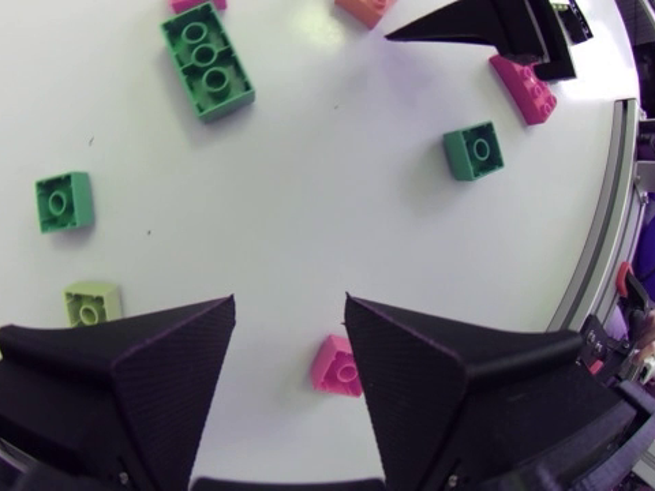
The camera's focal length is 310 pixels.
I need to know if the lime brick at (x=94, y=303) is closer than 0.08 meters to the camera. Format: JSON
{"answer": false}

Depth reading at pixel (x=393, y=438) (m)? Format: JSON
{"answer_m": 0.074}

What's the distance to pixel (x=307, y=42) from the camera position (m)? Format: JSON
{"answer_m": 0.156}

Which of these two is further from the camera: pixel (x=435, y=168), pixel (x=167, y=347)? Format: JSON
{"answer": "pixel (x=435, y=168)"}

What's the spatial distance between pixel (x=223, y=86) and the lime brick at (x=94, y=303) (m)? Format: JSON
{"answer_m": 0.143}

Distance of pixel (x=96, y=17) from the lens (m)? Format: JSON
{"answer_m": 0.119}

